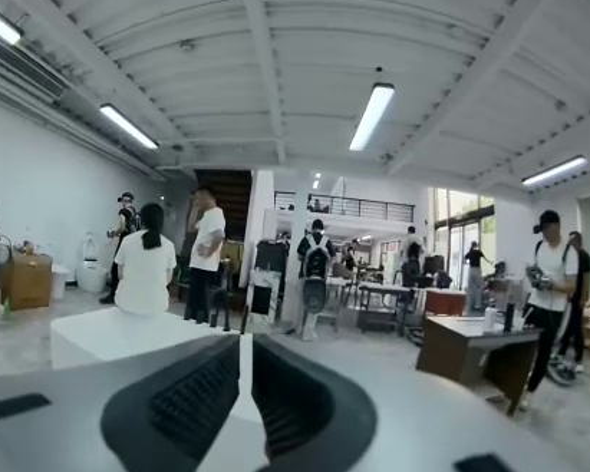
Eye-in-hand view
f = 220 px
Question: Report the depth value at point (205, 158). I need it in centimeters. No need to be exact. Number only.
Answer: 356

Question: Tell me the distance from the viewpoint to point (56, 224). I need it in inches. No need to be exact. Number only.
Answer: 81

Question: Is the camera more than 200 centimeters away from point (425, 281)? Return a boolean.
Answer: True

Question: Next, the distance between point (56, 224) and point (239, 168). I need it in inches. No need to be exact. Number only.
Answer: 126

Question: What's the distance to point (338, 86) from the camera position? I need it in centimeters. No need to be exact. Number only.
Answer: 196

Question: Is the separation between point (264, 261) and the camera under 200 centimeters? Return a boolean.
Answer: False

